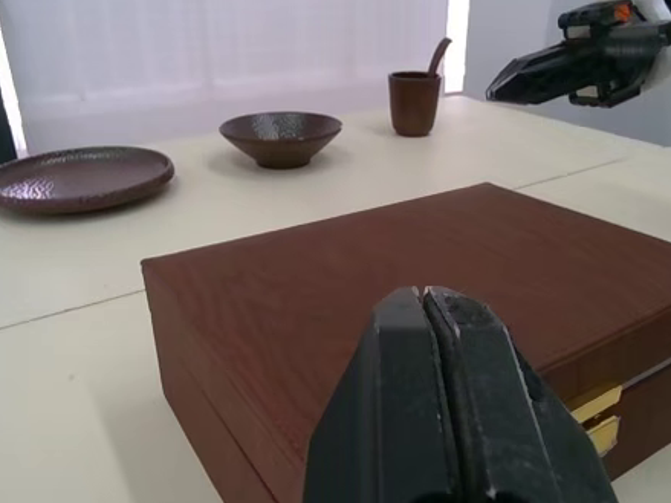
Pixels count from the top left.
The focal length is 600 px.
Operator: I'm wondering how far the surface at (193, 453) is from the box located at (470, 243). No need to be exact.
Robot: ~16 centimeters
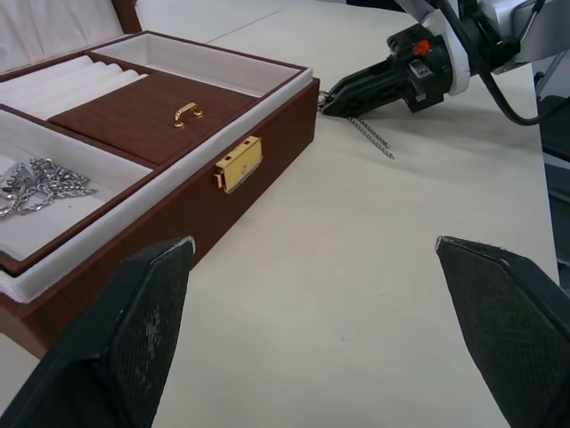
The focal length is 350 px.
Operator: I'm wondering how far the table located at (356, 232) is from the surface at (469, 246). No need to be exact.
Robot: ~12 centimeters
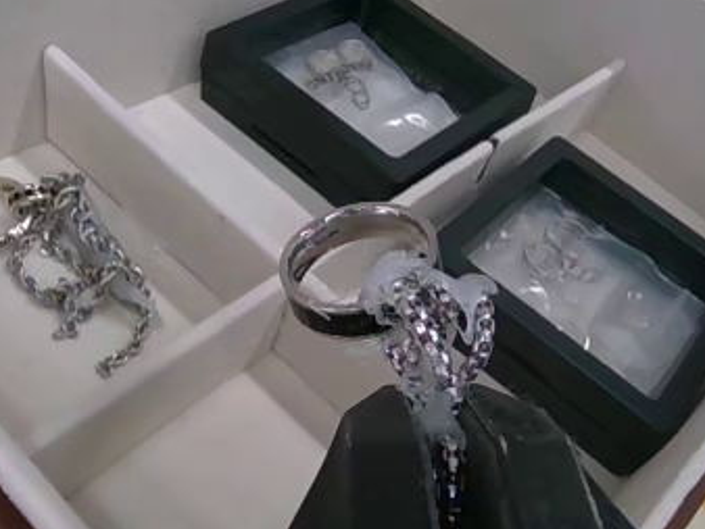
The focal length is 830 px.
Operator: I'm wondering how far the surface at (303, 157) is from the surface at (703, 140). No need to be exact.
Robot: ~12 centimeters
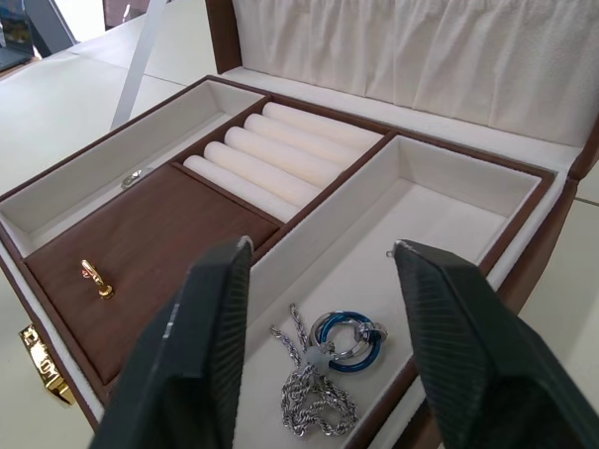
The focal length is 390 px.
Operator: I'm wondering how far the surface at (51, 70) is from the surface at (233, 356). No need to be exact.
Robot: ~65 centimeters
